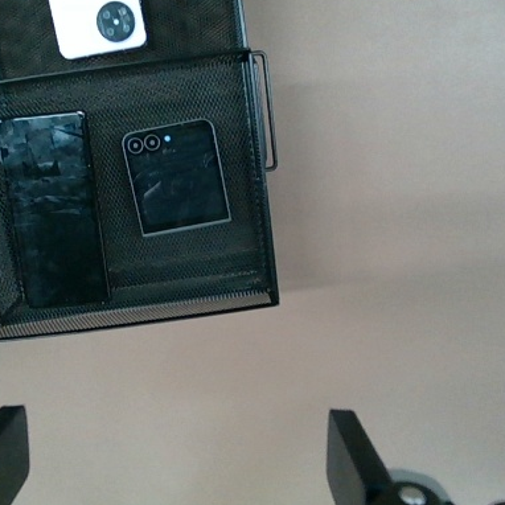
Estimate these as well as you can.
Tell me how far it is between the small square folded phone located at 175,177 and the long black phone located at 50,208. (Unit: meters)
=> 0.102
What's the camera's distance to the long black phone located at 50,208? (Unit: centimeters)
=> 40.4
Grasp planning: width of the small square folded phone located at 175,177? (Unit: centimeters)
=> 7.1
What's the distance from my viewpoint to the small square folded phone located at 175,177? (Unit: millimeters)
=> 397
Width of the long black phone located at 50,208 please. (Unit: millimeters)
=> 68
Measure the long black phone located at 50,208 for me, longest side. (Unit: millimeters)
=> 151
